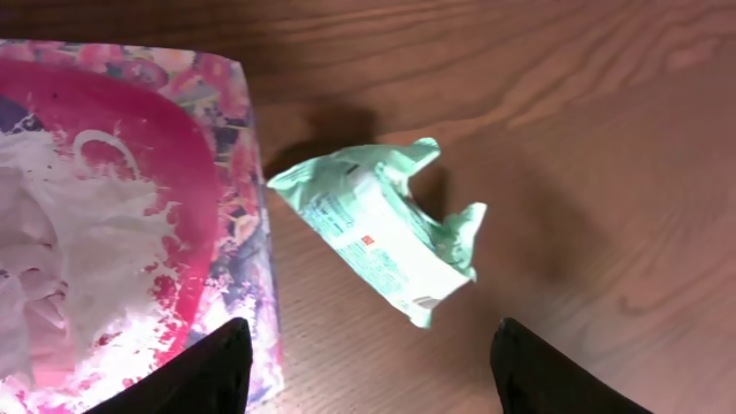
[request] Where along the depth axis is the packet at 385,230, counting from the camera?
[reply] 16.9 cm
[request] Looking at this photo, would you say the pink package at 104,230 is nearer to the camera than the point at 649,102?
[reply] yes
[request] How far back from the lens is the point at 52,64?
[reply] 10.5 cm
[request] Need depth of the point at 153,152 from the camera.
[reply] 11.3 cm
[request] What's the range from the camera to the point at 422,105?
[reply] 22.7 cm
